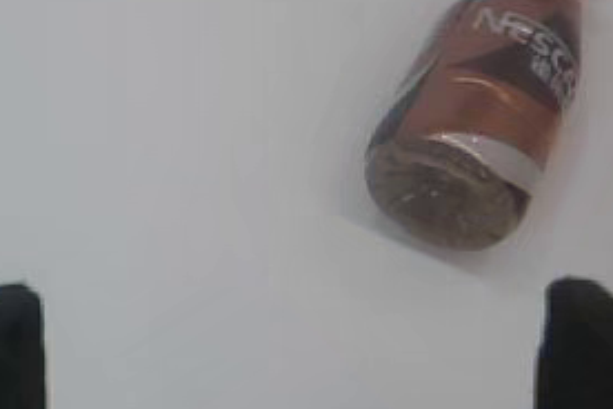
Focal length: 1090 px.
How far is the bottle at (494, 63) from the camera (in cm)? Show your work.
Actual size ≈ 5.2 cm
Edges: (436, 34), (569, 100)
Apparent size = √((569 − 436)² + (100 − 34)²) = 148 px
Depth = focal length × actual size / apparent size = 1090 × 5.2 / 148 = 38.3 cm
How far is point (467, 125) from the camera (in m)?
0.357
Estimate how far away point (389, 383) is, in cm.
36.4
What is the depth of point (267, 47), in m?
0.454
